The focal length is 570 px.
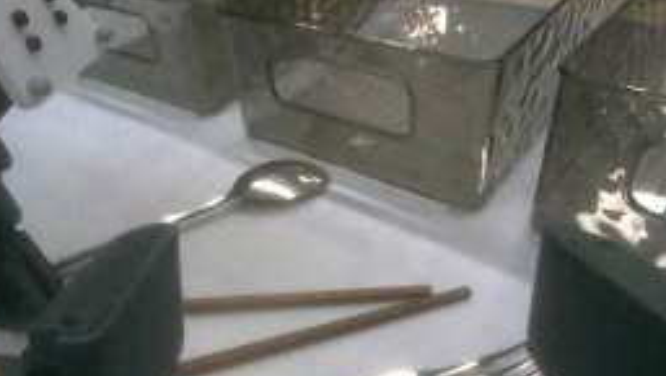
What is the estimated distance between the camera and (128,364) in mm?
69

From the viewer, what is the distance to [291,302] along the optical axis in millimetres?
232

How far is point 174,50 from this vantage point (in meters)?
0.340

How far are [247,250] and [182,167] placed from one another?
0.084 meters

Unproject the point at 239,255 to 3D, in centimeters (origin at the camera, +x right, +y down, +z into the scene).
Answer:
(-4.3, 3.1, 25.8)

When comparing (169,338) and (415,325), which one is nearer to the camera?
(169,338)

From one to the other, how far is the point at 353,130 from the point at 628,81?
0.147m

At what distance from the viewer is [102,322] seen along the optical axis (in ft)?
0.208

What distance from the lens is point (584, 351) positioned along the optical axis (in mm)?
88

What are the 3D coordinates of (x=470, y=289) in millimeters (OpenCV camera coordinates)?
(56, 41, 231)

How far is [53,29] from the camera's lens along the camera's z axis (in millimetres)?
159

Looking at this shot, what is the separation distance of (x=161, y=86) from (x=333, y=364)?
238 millimetres

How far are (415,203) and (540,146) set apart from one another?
0.082 metres

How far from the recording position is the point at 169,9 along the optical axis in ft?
1.054

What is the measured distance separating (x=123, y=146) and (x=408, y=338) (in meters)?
0.219

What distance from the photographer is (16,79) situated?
143 mm

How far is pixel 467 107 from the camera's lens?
238 mm

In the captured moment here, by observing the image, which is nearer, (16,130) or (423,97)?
(423,97)

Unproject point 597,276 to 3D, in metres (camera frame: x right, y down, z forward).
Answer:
(0.039, 0.013, 0.085)

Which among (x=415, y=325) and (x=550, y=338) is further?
(x=415, y=325)

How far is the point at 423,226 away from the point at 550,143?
0.068m

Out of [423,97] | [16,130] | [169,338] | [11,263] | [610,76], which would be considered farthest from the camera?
[16,130]

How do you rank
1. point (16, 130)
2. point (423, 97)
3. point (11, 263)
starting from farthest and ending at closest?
1. point (16, 130)
2. point (423, 97)
3. point (11, 263)
